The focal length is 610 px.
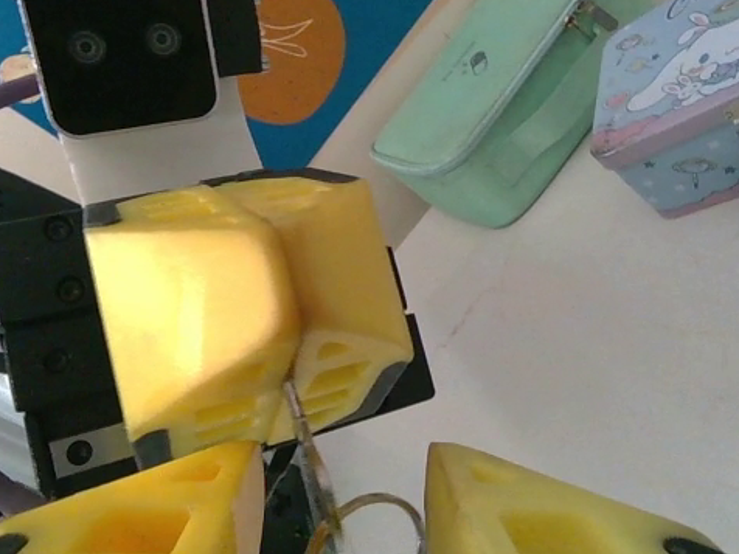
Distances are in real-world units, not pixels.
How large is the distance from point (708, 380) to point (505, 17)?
0.414 metres

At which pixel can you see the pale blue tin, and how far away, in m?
(705, 67), 0.355 m

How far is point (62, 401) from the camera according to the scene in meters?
0.141

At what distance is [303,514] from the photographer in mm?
547

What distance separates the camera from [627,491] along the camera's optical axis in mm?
337

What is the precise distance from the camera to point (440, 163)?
535mm

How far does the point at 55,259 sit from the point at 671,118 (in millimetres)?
339

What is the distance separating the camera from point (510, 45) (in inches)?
21.82

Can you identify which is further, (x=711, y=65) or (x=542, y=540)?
(x=711, y=65)

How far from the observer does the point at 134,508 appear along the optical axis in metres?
0.072

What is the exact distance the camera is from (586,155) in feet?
1.750

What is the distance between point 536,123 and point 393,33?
27.0 centimetres

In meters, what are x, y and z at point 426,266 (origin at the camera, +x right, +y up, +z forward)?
(0.059, 0.012, 0.647)

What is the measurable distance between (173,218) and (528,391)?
0.380 meters

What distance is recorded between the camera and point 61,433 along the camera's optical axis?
144mm

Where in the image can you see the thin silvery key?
(308,452)

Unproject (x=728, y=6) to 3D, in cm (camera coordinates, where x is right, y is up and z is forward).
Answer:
(21.4, 16.2, 36.7)

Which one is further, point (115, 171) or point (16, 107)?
point (16, 107)

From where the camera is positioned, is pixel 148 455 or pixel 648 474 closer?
pixel 148 455
